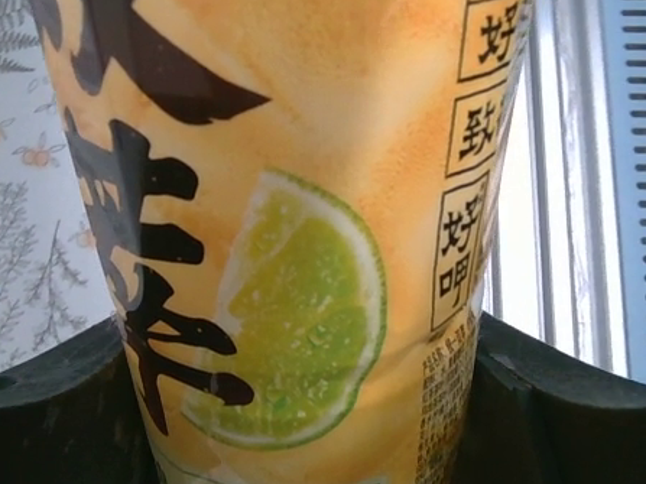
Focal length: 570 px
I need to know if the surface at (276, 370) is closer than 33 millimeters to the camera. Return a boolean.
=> false
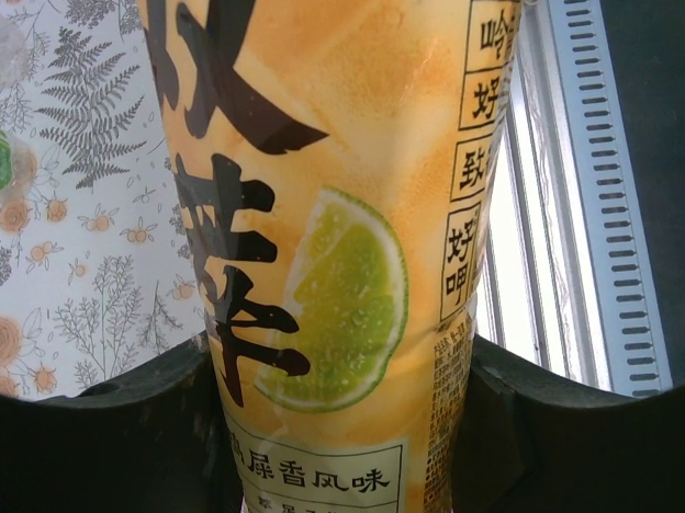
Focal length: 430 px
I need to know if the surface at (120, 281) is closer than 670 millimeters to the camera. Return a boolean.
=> true
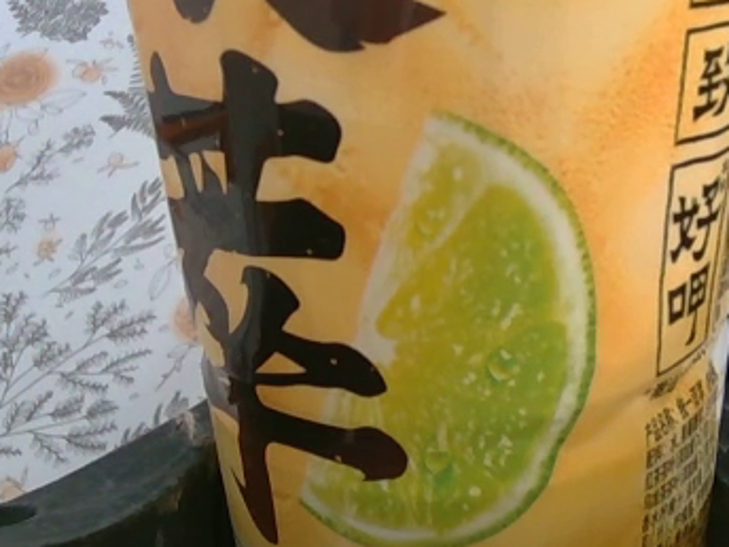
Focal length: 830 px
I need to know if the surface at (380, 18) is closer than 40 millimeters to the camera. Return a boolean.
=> false
